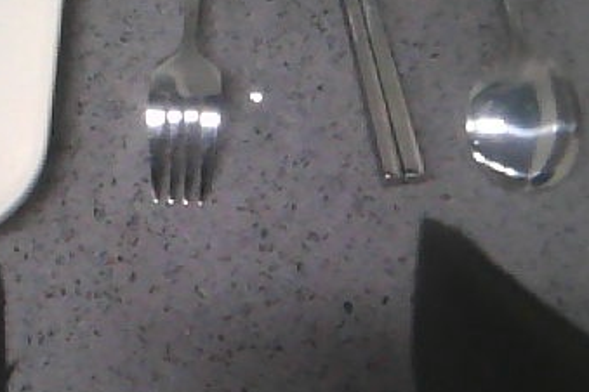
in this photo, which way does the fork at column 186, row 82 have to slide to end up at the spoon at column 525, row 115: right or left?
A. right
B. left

A

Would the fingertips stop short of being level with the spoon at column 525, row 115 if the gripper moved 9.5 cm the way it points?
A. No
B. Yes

B

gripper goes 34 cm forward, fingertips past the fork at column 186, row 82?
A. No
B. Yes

B

